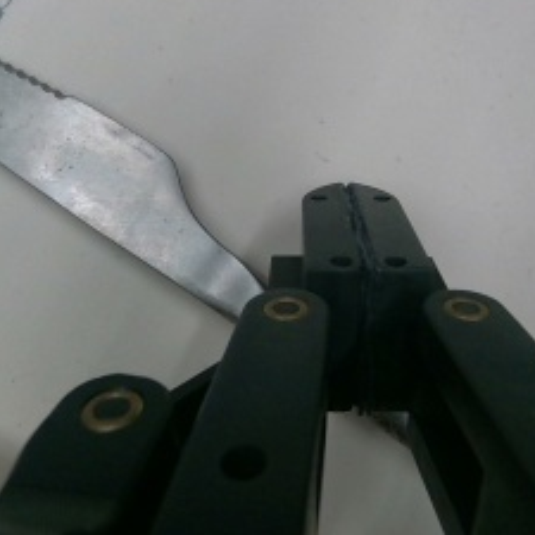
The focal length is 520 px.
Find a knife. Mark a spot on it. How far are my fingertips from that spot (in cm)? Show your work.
Where the fingertips would meet: at (355, 259), depth ~ 11.2 cm
Knife: at (89, 162), depth ~ 11.2 cm
Forward = object depth - fingertip depth = 11.2 - 11.2 = 0.0 cm
Right of the fingertips ~ -5.8 cm
Down from the fingertips ~ -2.1 cm
Straight-line distance = sqrt(forward**2 + right**2 + down**2) = sqrt(0.0**2 + (-5.8)**2 + (-2.1)**2) = 6.2 cm
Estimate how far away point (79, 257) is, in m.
0.109
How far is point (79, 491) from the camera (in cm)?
4.7
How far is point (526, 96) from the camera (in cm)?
12.2
